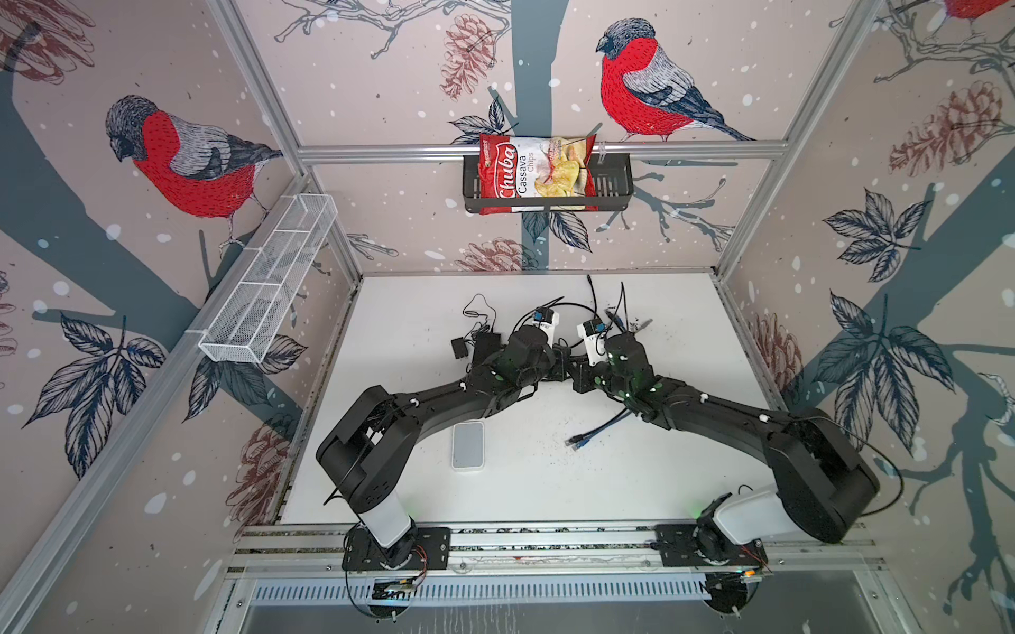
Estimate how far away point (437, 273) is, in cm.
129.5
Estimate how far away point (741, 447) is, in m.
0.524
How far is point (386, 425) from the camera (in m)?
0.509
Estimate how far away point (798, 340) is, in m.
0.954
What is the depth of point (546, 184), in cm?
90.9
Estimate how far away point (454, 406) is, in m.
0.555
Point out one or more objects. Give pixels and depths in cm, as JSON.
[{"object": "thin black power cord", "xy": [479, 293], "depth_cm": 114.3}, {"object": "blue ethernet cable", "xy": [581, 443], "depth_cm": 87.8}, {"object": "white grey flat device", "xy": [468, 439], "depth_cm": 87.2}, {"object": "black power adapter", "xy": [459, 344], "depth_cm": 105.7}, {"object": "red cassava chips bag", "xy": [557, 166], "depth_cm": 90.1}]
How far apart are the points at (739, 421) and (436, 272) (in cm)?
99.4
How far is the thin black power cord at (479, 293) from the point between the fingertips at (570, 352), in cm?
38.7
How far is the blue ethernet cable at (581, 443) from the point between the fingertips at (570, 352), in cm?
21.1
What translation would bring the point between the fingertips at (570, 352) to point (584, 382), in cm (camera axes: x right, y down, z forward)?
1.8, 5.1, -8.9
